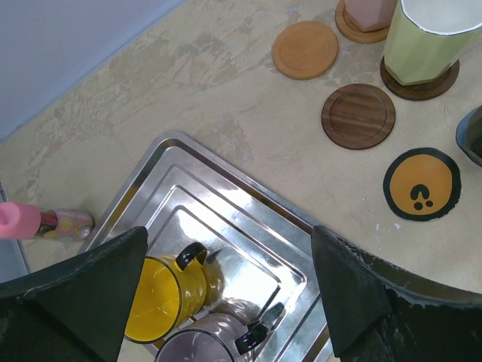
[request] Would you mind estimating how wide the dark brown coaster at [358, 112] is?
[A] 4.6 cm
[B] 8.9 cm
[C] 17.4 cm
[reply] B
[request] Please report the distance between the lens and the yellow mug at [154, 318].
[A] 76.0 cm
[B] 35.3 cm
[reply] B
